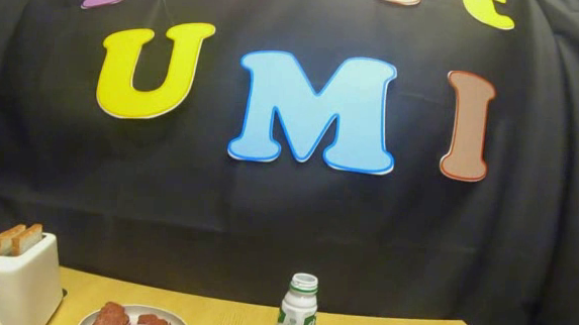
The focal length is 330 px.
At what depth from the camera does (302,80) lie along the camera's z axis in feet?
1.896

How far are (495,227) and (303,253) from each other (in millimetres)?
399

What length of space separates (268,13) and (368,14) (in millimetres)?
194

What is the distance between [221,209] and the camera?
22.42 inches

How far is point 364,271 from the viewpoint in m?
0.571

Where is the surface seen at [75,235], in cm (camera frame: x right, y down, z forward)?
(-43.6, 14.9, 55.9)

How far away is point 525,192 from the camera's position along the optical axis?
0.555 meters

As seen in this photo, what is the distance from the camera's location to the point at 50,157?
56.3cm

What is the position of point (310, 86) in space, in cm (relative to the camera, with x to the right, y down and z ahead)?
(3.9, -15.8, 57.9)

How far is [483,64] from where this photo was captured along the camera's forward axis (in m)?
0.599

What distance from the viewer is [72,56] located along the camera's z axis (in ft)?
1.872

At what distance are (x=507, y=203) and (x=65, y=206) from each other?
0.897 meters

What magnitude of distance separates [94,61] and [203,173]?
0.365 metres

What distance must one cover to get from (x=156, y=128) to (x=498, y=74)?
28.01 inches

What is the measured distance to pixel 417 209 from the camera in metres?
0.579

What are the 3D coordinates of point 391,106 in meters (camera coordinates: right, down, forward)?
(0.185, -0.124, 0.582)

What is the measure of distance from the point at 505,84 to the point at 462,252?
429 millimetres

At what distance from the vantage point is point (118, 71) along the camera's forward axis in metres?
0.572
